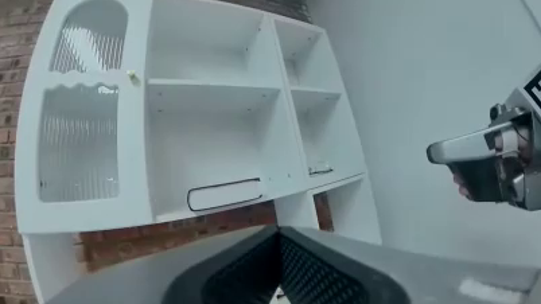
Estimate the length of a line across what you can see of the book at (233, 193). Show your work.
True span ≈ 16.0 cm
Edge pixels: (187, 202), (261, 189)
Span in the image = √((261 − 187)² + (202 − 189)²) = 75 px
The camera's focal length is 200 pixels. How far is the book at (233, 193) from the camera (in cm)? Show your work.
Distance = focal length × true span ÷ span in the image = 200 × 16.0 ÷ 75 = 42.7 cm
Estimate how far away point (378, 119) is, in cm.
96.2
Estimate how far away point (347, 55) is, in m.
1.105
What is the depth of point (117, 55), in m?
0.406
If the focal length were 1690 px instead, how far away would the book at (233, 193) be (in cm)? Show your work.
Distance = focal length × true span ÷ span in the image = 1690 × 16.0 ÷ 75 = 360.5 cm
